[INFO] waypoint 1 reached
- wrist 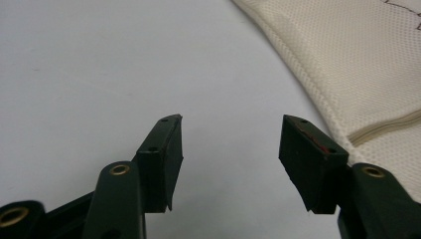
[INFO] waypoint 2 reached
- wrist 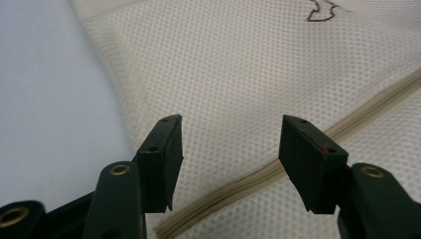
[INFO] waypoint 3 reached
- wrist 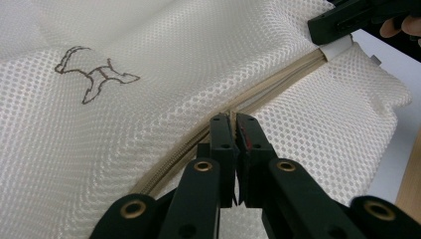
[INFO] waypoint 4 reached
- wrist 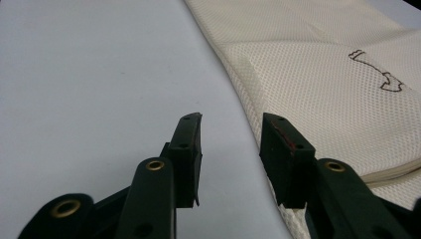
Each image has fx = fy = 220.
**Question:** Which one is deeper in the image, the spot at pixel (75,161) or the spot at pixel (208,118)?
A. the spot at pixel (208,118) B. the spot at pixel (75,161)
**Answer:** A

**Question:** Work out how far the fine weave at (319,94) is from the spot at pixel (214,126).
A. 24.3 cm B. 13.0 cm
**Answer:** B

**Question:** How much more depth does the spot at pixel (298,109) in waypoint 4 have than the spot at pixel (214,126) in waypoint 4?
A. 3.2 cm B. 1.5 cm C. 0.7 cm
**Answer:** A

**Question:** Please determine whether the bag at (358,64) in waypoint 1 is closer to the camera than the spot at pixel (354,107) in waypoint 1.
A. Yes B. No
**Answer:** B

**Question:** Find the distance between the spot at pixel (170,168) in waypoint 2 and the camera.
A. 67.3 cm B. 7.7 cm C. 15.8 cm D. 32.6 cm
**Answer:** B

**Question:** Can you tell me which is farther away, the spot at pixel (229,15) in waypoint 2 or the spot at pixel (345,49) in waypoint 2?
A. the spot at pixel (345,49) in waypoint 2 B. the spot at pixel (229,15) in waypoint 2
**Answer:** B

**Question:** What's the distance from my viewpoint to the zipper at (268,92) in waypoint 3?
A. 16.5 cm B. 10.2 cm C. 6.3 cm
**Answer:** A

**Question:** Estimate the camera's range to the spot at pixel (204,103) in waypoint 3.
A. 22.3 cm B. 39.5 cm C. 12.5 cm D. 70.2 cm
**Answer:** C

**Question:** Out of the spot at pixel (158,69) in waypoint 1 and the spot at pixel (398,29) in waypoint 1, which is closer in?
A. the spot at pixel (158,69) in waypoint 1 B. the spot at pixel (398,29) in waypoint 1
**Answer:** A

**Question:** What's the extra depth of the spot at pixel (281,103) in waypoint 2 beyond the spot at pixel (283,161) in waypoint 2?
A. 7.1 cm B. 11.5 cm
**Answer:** A

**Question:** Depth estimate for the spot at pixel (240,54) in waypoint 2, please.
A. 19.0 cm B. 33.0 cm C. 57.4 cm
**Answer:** A

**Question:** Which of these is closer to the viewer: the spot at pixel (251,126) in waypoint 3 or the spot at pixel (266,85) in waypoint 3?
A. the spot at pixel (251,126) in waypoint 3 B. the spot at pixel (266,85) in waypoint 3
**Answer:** A

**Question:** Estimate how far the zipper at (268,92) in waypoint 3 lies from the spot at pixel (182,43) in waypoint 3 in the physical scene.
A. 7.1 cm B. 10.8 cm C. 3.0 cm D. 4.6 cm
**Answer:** B

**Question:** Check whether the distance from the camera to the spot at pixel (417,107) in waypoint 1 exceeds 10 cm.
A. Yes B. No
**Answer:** A

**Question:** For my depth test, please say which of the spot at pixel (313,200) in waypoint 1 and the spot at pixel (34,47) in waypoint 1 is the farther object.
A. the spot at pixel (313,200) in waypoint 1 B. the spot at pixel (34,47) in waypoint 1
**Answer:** B

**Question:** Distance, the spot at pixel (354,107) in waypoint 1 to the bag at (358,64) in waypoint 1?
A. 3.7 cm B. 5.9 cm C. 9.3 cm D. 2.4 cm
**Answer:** B

